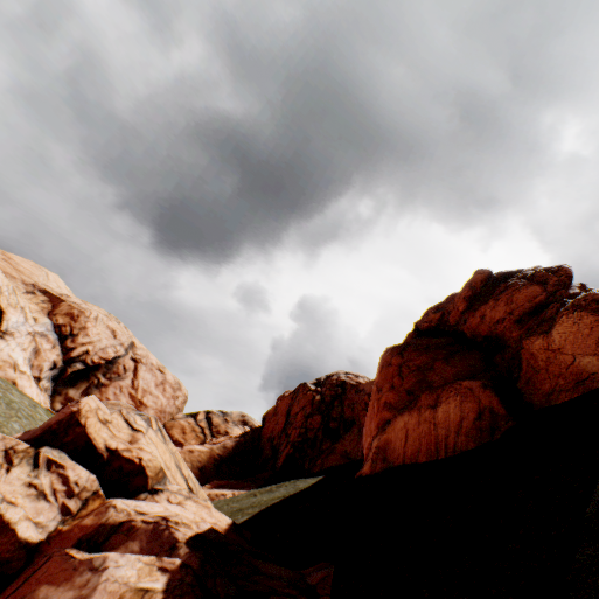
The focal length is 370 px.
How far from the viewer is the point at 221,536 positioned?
12.5 meters

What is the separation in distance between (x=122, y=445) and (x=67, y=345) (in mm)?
43368

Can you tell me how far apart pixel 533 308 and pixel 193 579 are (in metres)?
14.5

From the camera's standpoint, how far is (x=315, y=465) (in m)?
30.7

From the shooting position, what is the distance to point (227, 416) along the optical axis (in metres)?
72.5

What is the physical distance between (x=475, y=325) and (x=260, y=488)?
18451 millimetres

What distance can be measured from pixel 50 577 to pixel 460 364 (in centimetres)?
1560

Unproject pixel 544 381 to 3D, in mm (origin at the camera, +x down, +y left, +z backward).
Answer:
(2754, -8391, -13320)

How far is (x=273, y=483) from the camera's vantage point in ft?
88.6

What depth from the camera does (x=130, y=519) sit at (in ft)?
36.8

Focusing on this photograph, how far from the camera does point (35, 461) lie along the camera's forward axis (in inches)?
510

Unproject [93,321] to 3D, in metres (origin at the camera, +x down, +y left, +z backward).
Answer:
(3.18, 30.66, -55.12)

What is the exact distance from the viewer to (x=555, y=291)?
50.3 feet

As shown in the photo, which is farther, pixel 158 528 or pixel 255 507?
pixel 255 507

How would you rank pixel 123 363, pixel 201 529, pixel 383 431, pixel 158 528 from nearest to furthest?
pixel 158 528 → pixel 201 529 → pixel 383 431 → pixel 123 363

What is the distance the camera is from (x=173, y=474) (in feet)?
62.8

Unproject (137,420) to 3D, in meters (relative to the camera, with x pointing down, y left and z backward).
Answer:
(6.12, 8.28, -19.27)

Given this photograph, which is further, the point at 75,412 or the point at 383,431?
the point at 383,431

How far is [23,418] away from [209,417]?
37.7 m

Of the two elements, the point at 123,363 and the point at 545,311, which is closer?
the point at 545,311

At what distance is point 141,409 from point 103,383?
7343mm

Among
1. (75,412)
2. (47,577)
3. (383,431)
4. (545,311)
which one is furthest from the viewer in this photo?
(383,431)

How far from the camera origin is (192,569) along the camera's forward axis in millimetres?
8814
